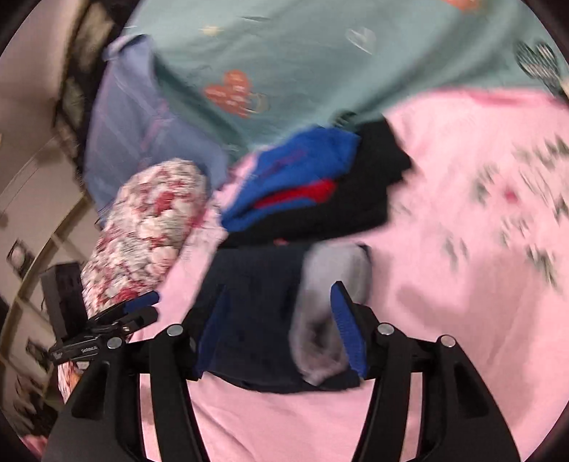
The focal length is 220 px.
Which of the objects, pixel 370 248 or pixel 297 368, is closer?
pixel 297 368

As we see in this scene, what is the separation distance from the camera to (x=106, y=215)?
1.13 m

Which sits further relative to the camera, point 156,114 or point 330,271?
point 156,114

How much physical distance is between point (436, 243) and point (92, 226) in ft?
8.52

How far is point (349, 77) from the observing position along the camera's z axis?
340mm

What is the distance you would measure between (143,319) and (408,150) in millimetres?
382

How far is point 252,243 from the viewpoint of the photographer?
1.071 feet

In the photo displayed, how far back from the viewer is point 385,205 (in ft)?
0.78

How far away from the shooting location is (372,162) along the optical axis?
0.25 metres

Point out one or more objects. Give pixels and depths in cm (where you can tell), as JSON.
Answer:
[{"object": "cushion", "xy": [147, 226], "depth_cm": 50.3}, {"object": "navy cloth", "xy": [256, 305]}]

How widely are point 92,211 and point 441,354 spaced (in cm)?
261.2

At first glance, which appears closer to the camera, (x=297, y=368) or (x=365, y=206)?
(x=297, y=368)

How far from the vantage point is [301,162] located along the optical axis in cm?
30.0

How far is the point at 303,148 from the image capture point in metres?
0.32

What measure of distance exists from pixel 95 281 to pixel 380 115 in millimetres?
814

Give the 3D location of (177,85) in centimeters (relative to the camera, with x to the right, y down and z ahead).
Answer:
(-29.1, -39.9, 46.1)

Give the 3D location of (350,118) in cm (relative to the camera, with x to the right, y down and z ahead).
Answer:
(12.8, -21.6, 37.8)

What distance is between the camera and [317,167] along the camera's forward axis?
0.918 feet
